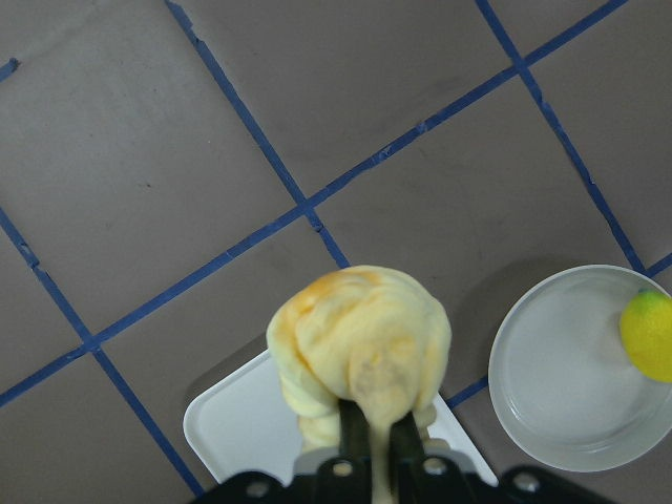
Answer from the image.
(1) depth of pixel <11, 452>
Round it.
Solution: 0.46 m
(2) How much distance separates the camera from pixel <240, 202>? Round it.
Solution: 0.45 m
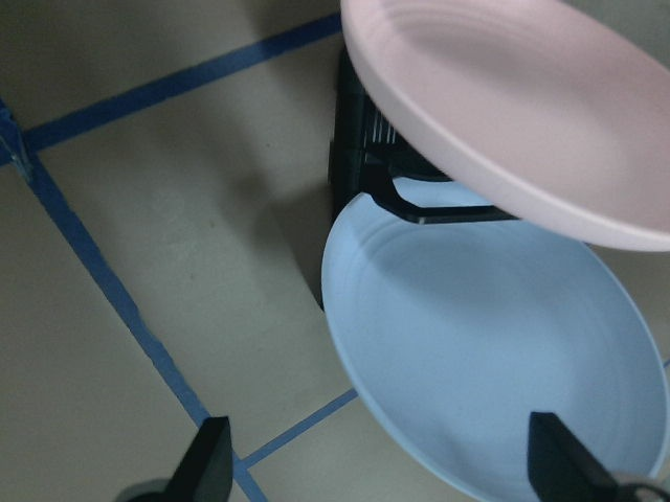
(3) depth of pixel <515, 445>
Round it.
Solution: 0.24 m
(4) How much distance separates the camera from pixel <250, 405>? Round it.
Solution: 0.31 m
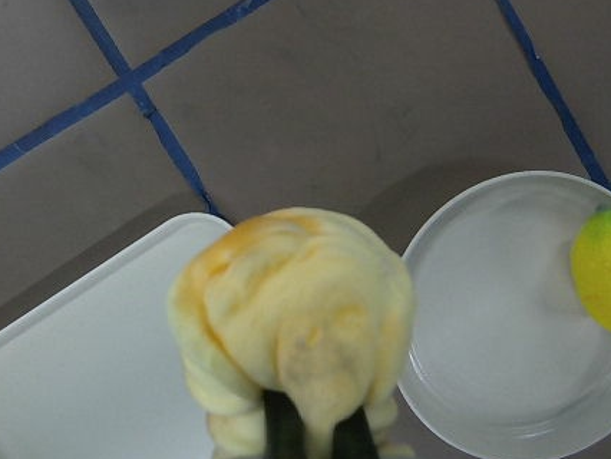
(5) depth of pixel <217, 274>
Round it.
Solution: 0.17 m
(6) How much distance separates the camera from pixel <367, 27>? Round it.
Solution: 0.44 m
